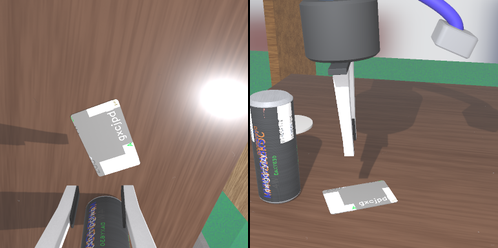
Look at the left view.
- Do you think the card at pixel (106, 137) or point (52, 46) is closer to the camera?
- Point (52, 46).
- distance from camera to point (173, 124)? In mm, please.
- Approx. 211 mm.
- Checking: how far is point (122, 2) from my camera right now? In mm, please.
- Approx. 162 mm.
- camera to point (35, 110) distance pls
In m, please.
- Approx. 0.191 m.
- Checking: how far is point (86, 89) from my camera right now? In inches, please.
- Approx. 7.4 in.
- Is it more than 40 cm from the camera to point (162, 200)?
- No.
